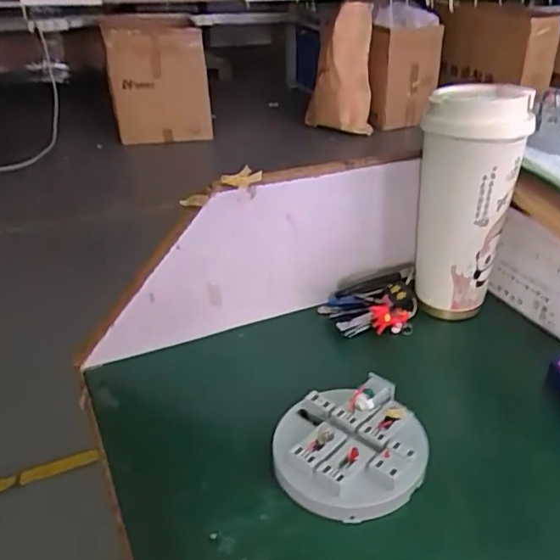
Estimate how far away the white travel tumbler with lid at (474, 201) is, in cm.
51.5
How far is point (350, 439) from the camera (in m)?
0.390
